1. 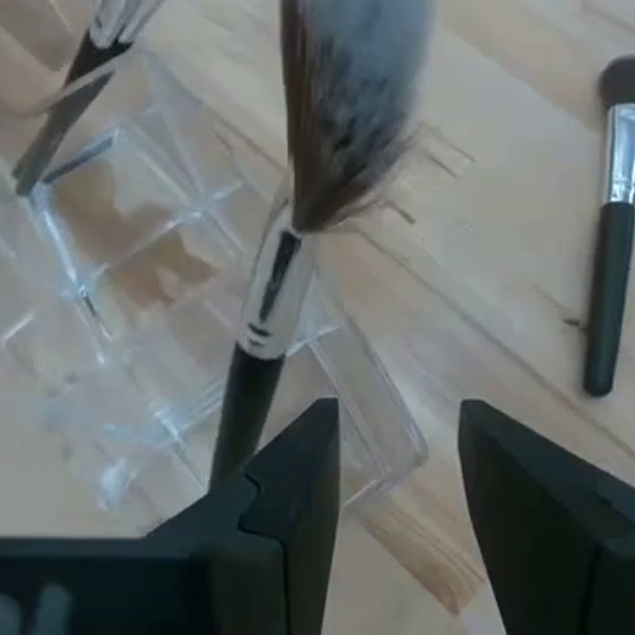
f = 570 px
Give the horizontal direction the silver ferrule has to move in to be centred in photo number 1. left
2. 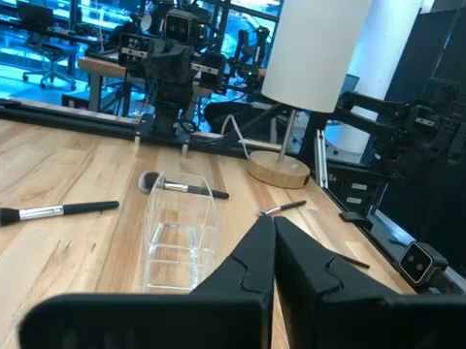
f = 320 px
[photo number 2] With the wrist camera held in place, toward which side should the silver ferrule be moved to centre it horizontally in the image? right
